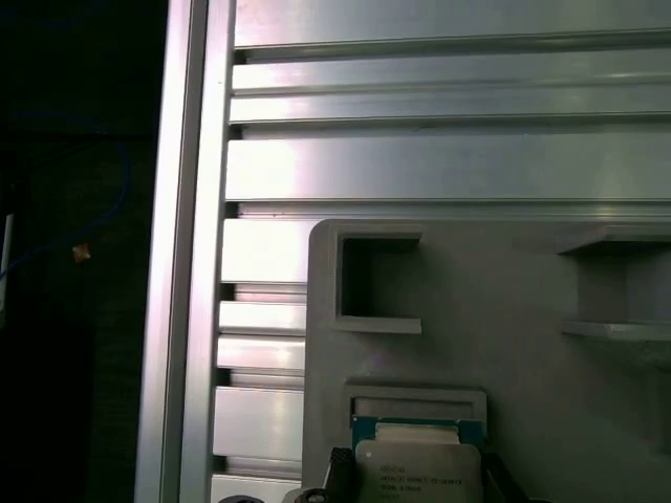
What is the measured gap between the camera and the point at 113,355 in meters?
1.015

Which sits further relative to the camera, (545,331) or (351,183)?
(351,183)

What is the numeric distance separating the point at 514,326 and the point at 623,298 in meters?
0.046

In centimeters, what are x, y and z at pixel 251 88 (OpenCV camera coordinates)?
(-4.2, -8.6, 21.0)

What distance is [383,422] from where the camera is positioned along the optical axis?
151 millimetres

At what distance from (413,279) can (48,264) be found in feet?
3.750

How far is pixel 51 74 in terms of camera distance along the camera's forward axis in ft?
3.553

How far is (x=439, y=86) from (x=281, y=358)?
0.496 feet

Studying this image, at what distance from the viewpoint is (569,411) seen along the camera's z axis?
0.562ft

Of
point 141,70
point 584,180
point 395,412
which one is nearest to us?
point 395,412

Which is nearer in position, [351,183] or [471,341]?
[471,341]

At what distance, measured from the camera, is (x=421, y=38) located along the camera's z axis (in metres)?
0.201

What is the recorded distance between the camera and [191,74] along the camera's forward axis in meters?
0.211

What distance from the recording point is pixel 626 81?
0.627ft

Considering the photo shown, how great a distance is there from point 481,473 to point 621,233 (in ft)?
0.316

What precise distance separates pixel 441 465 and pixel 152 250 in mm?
157

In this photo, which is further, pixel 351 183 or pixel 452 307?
pixel 351 183

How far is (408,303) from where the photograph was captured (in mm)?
179

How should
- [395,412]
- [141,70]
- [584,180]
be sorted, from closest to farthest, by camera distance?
[395,412] → [584,180] → [141,70]

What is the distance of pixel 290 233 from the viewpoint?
0.201 meters

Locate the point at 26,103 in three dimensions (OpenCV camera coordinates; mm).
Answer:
(-810, -407, 1081)

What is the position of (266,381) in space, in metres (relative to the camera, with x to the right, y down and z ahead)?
(-0.032, 0.059, 0.197)

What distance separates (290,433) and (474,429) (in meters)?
0.086
